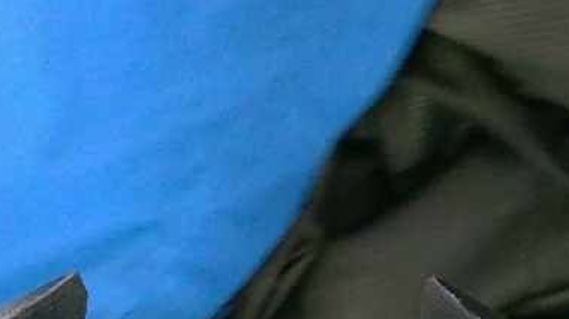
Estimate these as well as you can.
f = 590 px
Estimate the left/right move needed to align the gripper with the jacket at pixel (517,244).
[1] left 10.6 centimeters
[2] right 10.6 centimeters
2

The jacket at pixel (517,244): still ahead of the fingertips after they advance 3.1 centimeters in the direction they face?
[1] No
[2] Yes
2

